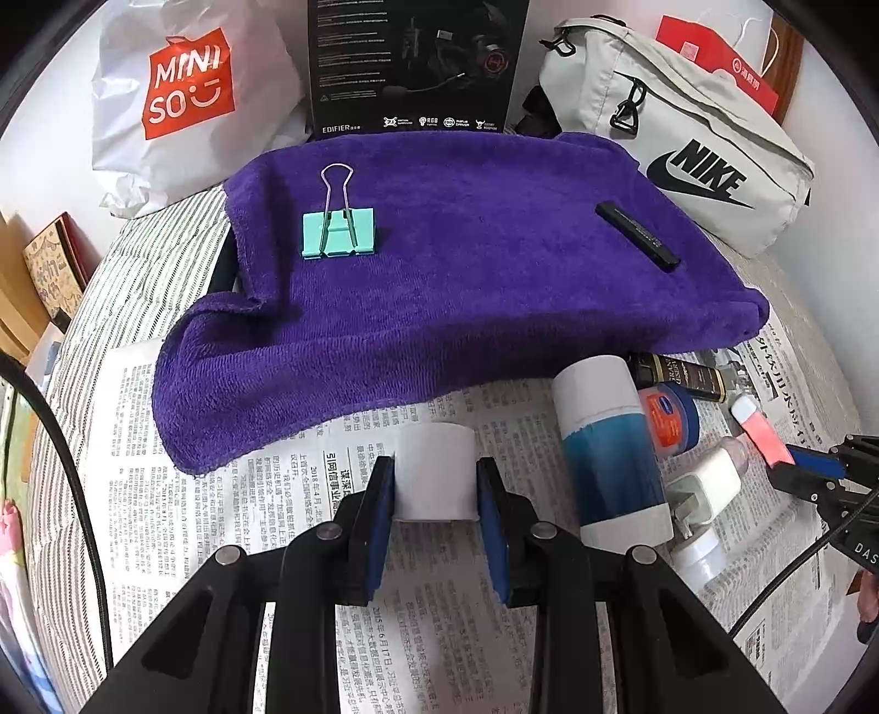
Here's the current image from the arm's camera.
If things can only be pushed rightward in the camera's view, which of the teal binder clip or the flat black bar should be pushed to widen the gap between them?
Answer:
The flat black bar.
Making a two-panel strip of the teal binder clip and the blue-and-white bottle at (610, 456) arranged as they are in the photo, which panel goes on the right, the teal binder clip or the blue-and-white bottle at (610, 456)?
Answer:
The blue-and-white bottle.
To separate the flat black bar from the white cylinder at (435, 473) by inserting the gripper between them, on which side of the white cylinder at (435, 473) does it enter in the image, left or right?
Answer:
Right.
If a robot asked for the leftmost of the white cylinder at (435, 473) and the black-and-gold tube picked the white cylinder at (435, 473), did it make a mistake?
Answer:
No.
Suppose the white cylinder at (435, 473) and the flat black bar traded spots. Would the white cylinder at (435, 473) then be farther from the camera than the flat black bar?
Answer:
Yes.
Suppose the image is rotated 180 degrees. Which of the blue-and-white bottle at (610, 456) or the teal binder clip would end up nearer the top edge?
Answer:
The blue-and-white bottle.
